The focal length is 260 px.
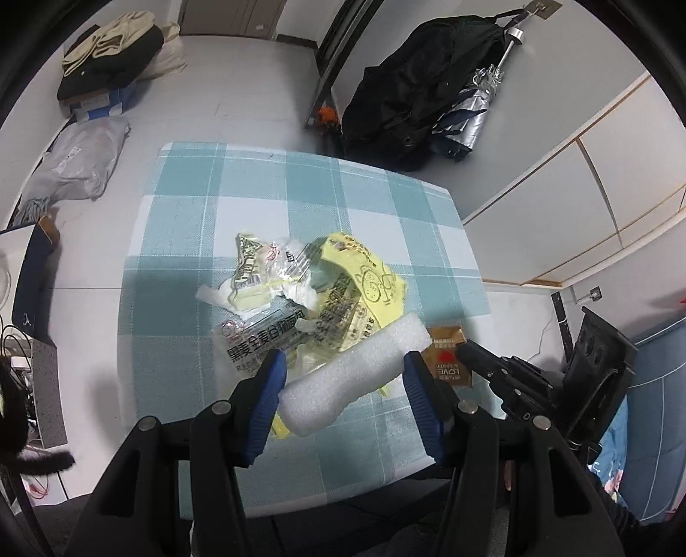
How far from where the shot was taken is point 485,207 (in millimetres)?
419

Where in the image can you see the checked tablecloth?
[300,197]

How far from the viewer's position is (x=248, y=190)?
0.824ft

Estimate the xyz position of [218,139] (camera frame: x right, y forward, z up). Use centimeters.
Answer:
(-45.4, 77.3, 56.1)

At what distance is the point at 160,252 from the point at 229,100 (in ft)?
3.696

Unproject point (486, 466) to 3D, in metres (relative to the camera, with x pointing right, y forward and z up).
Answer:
(0.036, 0.048, -0.043)

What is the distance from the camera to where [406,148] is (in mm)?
436

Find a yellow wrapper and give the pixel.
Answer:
[369, 279]

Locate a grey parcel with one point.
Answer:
[77,163]

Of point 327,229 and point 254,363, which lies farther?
point 327,229

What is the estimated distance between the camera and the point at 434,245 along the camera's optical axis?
33.9 cm

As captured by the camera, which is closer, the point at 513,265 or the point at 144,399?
the point at 144,399

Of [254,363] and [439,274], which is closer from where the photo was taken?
[254,363]

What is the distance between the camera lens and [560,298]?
1.357m

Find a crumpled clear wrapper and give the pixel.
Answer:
[257,274]

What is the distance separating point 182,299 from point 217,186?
4.92 inches

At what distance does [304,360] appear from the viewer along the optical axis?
19.9cm

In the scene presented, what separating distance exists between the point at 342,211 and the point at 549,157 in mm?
351

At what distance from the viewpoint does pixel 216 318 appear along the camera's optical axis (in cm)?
19.8

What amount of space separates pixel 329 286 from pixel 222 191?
5.92 inches

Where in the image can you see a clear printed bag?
(262, 339)

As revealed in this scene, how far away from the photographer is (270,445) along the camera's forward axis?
0.587 feet

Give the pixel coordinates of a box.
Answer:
[107, 105]
